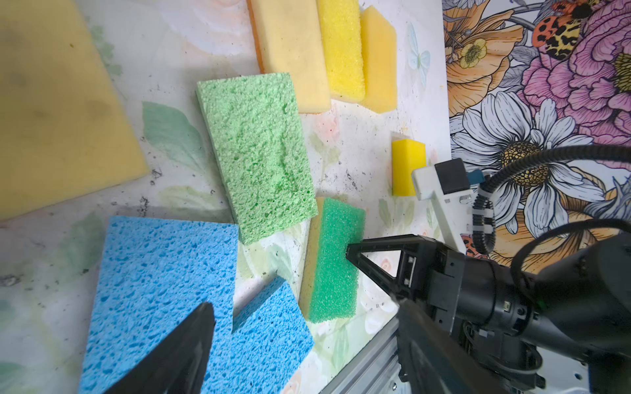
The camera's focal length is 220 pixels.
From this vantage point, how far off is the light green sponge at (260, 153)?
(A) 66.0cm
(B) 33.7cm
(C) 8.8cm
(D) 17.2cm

D

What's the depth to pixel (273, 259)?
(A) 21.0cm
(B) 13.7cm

A

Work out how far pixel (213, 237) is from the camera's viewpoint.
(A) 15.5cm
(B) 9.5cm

A

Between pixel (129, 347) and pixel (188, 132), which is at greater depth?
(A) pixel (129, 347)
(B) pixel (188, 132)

B

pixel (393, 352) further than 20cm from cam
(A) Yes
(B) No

A

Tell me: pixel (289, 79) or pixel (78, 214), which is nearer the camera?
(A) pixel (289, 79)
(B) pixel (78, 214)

B

